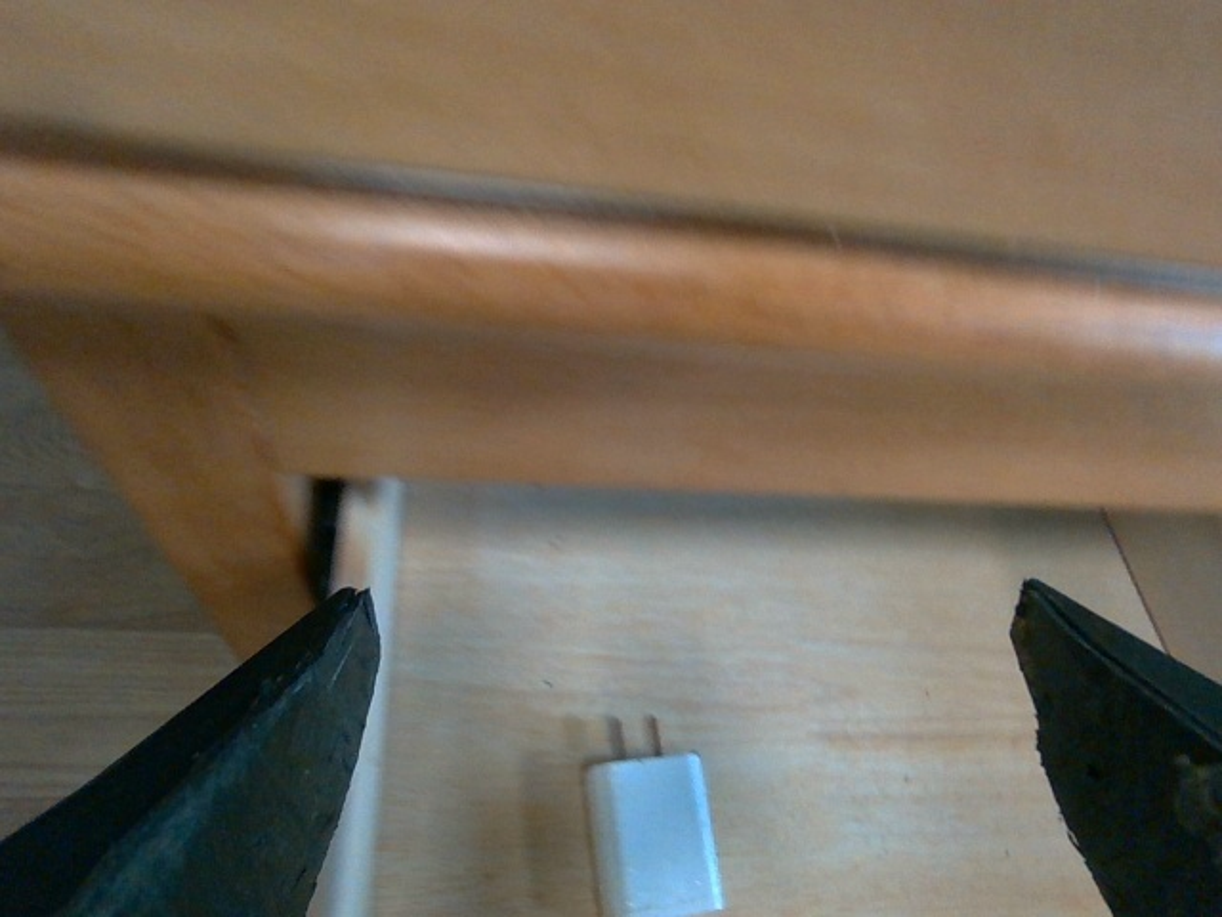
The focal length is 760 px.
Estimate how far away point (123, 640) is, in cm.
54.8
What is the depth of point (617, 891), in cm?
24.3
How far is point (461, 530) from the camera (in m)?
0.304
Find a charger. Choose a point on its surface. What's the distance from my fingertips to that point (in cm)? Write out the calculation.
Where the fingertips would meet: pixel (688, 607), depth ≈ 10.2 cm
Charger: pixel (653, 833), depth ≈ 25.0 cm
Ahead = object depth - fingertip depth = 25.0 - 10.2 = 14.8 cm
Right of the fingertips ≈ 0.4 cm
Down from the fingertips ≈ 10.2 cm
Straight-line distance = √(ahead² + right² + down²) = √(14.8² + 0.4² + 10.2²) = 18.0 cm
